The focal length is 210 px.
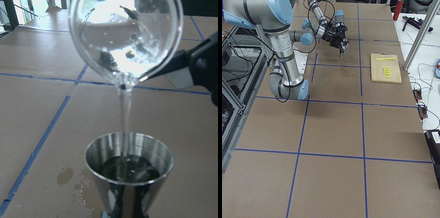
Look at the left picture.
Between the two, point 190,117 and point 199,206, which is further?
point 190,117

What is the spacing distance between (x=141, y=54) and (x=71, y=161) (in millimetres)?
273

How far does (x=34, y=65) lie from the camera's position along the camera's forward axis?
646 millimetres

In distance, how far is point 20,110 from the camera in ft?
1.541

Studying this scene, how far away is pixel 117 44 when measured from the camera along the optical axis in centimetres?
13.2

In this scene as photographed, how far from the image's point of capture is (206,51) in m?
0.114

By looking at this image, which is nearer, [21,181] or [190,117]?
[21,181]

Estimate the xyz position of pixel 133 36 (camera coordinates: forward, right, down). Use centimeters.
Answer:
(12.7, 1.5, -4.3)

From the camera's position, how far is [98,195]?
30.9 centimetres

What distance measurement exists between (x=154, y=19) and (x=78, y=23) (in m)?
0.045

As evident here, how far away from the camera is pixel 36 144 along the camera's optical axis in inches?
15.26

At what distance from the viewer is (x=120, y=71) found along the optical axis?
0.431ft

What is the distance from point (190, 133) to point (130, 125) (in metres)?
0.119

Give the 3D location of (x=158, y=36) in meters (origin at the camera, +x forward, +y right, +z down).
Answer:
(0.121, 0.028, -0.041)

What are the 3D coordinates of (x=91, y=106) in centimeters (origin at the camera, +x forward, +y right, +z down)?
(48.2, -4.0, -0.5)

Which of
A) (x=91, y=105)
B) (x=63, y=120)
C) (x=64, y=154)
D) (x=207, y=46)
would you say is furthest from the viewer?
(x=91, y=105)

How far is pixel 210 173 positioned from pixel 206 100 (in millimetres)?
215

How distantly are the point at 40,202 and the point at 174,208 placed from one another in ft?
0.619

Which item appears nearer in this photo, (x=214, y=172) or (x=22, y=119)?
(x=214, y=172)

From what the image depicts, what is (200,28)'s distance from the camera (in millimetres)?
960

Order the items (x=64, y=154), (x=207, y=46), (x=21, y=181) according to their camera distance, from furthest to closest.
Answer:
(x=64, y=154) → (x=21, y=181) → (x=207, y=46)

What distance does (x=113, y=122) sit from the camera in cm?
43.8
